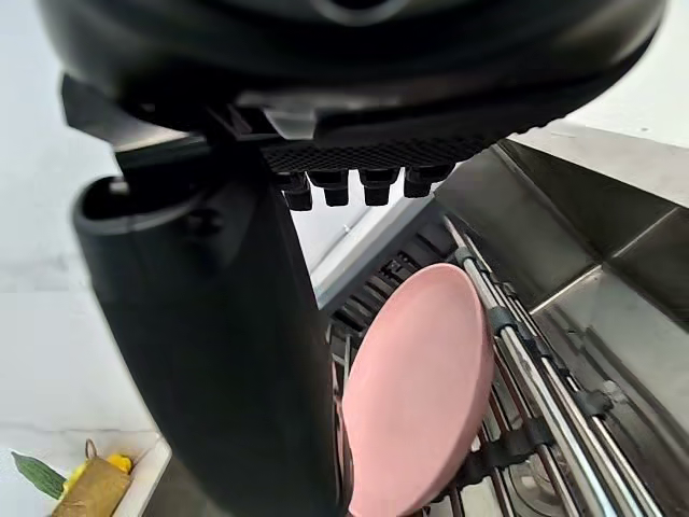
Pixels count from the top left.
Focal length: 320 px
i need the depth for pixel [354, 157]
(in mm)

I'd estimate 71mm.

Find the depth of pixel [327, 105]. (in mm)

Pixel [327, 105] sits about 49mm away.

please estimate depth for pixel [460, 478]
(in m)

The camera is 0.178m from pixel [460, 478].

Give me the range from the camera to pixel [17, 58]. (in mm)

It's roughly 419mm from the lens.

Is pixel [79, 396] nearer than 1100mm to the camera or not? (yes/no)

yes

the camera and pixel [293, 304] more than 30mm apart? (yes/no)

yes

